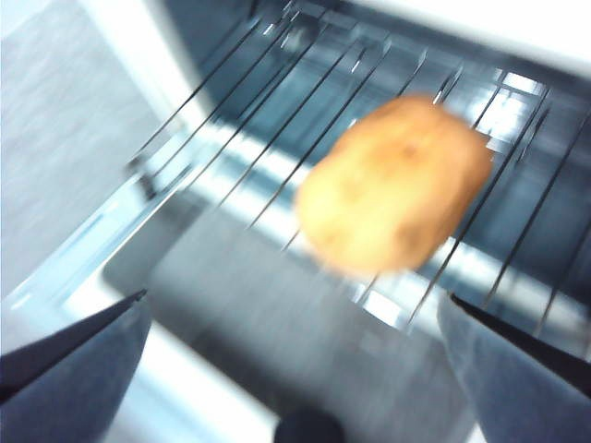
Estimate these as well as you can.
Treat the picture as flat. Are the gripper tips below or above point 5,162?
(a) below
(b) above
a
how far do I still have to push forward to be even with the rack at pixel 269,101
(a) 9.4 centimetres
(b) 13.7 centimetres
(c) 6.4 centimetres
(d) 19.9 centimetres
d
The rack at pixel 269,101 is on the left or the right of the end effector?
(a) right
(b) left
b
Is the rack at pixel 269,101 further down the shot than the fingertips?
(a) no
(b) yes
a
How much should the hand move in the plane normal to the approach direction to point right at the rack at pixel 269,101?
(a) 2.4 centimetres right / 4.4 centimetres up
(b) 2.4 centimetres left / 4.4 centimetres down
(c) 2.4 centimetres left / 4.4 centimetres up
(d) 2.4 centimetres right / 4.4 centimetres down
c
